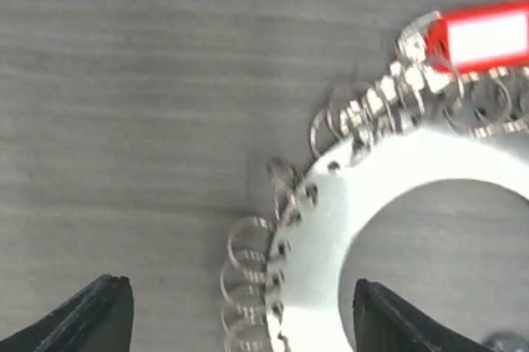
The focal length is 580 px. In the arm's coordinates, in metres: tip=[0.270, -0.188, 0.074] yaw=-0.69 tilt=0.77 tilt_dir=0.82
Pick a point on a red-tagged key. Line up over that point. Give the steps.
Red-tagged key: pixel (516, 33)
Going straight down, the gripper lands at: (233, 256)
Error right in the image ≈ 0.099 m
Error up in the image ≈ 0.079 m
Image right, in the arm's axes = (cos(yaw), sin(yaw)) = (cos(-0.69), sin(-0.69)) = (0.771, -0.637)
Image up, in the arm's axes = (-sin(yaw), cos(yaw)) = (0.637, 0.771)
Move = error right * image right + error up * image up = 0.099 * (0.771, -0.637) + 0.079 * (0.637, 0.771) = (0.127, -0.002) m
Goal = tip + move = (0.270, -0.188) + (0.127, -0.002) = (0.397, -0.190) m
Distance to move = sqrt(0.127^2 + (-0.002)^2) = 0.127 m
Lined up before moving (within 0.02 m)? 0.127 >= 0.02, so no
